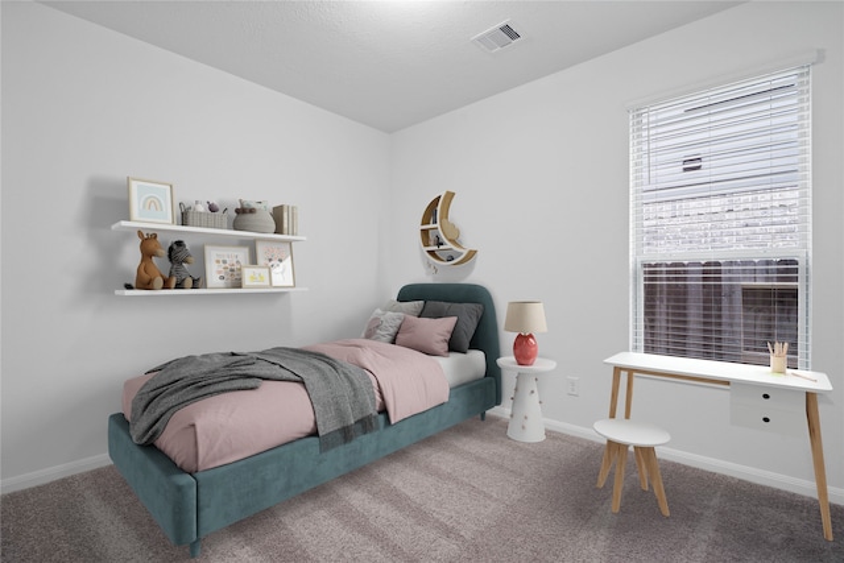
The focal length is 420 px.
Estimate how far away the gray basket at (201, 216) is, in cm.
291.6
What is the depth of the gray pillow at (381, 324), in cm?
348.1
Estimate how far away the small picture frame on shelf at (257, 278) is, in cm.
321.7
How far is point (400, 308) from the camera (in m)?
3.744
